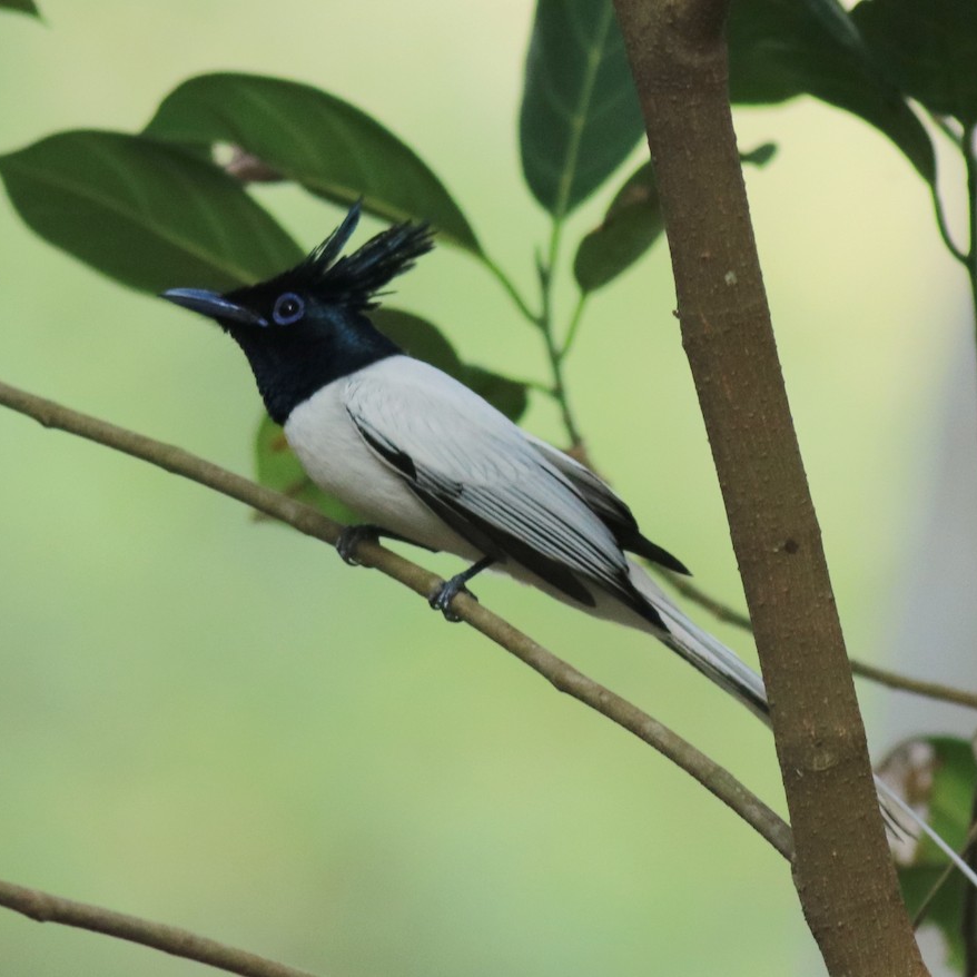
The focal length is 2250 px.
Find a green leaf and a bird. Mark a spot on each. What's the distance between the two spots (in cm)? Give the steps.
Green leaf: at (312, 146), depth ~ 53.4 cm
Bird: at (456, 462), depth ~ 54.1 cm
Difference across the image ~ 8.2 cm
Depth difference = 54.1 - 53.4 = 0.7 cm
Total distance = sqrt(difference across the image**2 + depth difference**2) = sqrt(8.2**2 + 0.7**2) = 8.2 cm
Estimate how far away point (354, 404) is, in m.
0.55
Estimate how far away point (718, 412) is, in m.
0.38
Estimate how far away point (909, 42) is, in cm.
48.4
